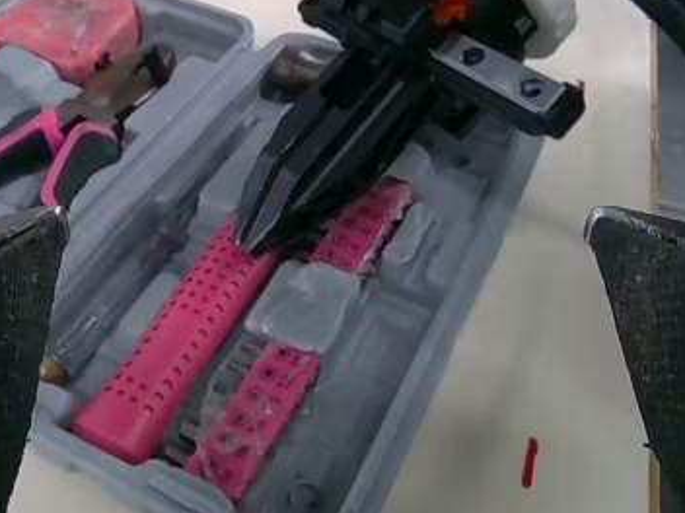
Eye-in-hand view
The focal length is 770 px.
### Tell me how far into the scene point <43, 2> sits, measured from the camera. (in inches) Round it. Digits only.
13

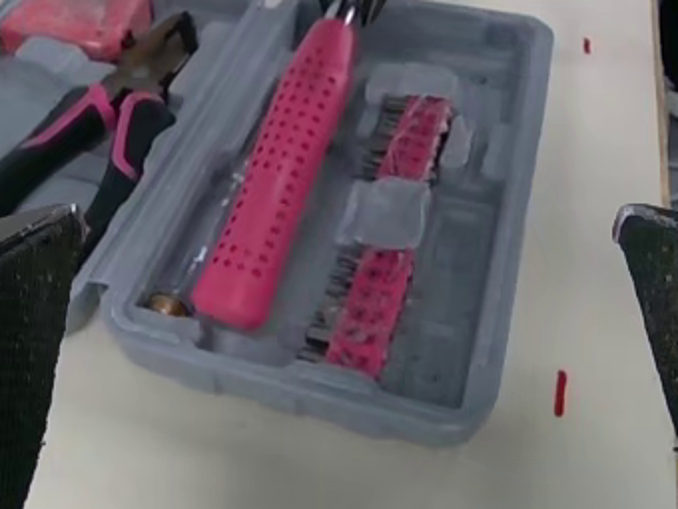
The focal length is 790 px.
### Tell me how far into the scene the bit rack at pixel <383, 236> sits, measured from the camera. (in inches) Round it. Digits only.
10

